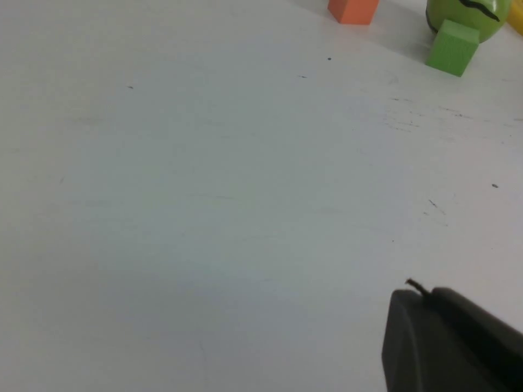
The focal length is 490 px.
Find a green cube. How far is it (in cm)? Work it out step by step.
Pixel: (453, 48)
Edges: (433, 40), (473, 55)
Span in the image = √((473 - 433)² + (55 - 40)²) = 43 px
Actual span ≈ 3.9 cm
Distance = focal length · actual span / span in the image = 490 · 3.9 / 43 = 44.4 cm
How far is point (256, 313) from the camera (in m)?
0.235
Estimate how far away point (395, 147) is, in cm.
36.5
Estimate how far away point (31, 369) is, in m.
0.196
